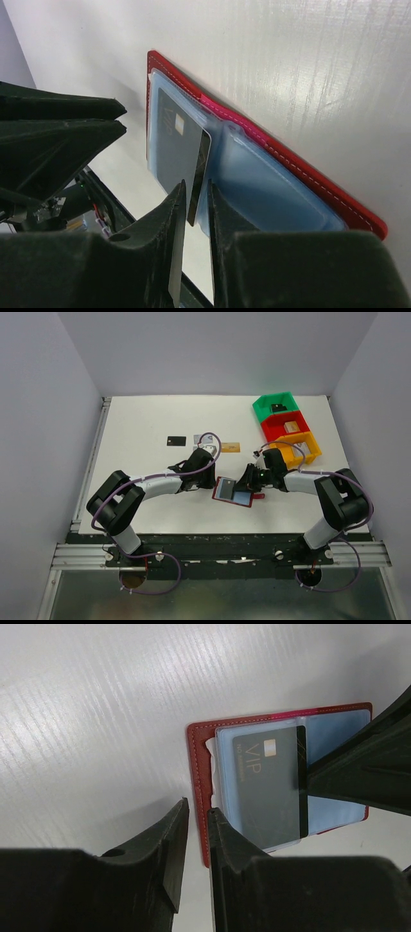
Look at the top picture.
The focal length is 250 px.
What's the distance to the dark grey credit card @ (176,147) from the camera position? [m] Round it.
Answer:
Roughly 0.16 m.
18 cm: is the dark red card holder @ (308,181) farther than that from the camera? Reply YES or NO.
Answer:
NO
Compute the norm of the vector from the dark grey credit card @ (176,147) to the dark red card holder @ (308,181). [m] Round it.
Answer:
roughly 0.08 m
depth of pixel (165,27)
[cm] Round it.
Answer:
Approximately 14 cm.
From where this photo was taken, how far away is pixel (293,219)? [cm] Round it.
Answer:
11 cm, roughly.
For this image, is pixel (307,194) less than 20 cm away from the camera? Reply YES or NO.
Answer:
YES
